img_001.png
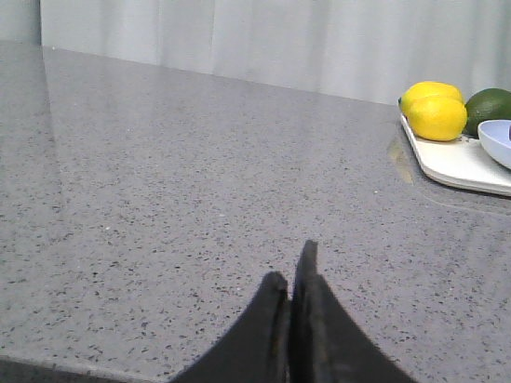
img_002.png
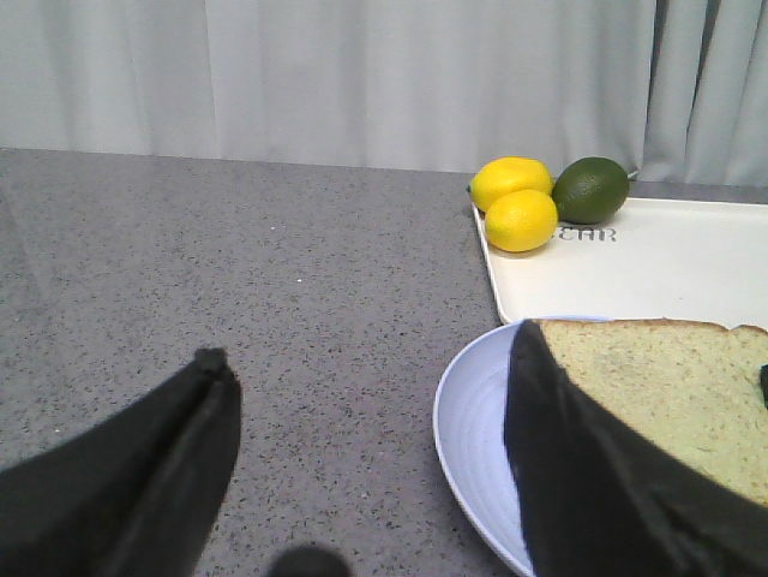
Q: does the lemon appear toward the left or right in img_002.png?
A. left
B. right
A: B
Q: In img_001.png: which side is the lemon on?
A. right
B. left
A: A
